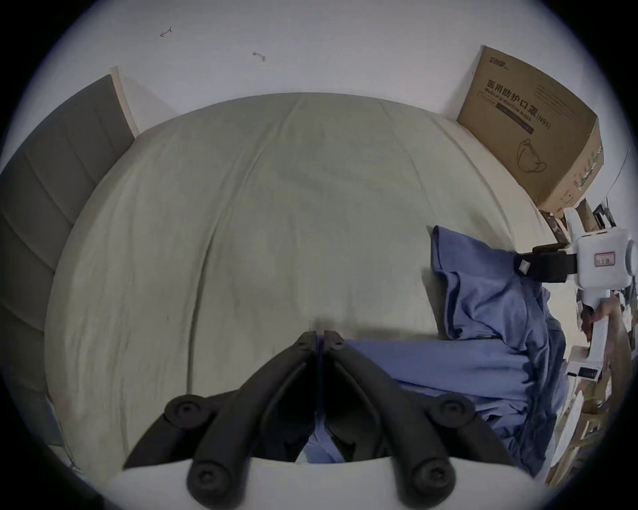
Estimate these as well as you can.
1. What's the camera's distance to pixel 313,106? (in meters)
0.423 meters.
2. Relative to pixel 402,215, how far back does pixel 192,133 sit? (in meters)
0.119 meters.
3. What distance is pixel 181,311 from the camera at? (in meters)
0.150 meters.
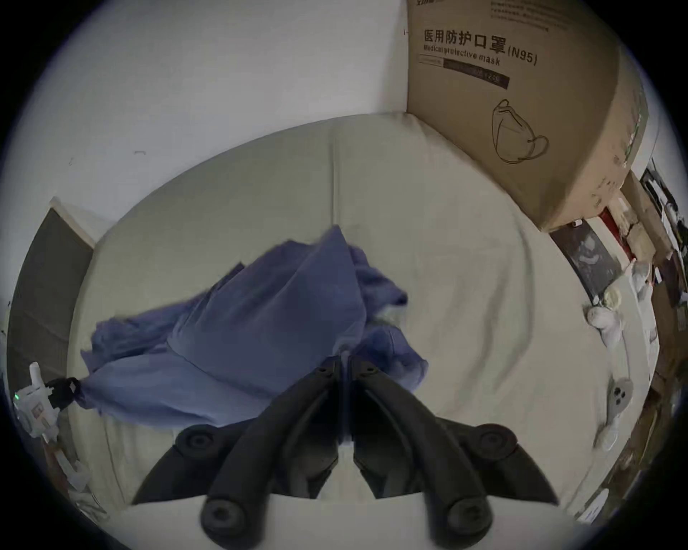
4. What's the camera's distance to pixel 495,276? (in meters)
0.211 meters.
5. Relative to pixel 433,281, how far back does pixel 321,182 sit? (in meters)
0.108 meters.
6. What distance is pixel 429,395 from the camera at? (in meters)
0.159 meters.
